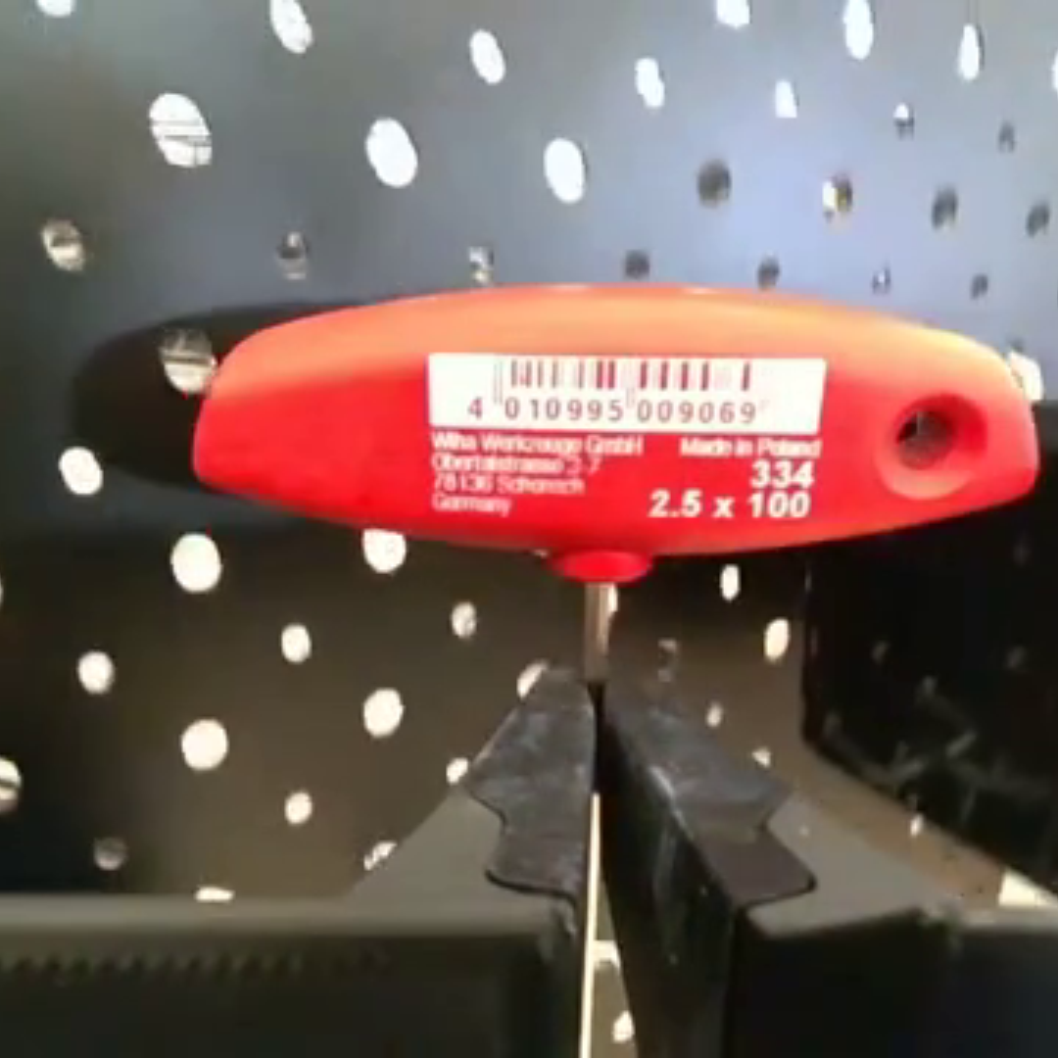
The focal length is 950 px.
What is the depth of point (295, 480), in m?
0.10
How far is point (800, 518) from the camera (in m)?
0.09
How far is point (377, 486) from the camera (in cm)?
9.5
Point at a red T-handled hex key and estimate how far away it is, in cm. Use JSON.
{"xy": [606, 427], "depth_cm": 9.2}
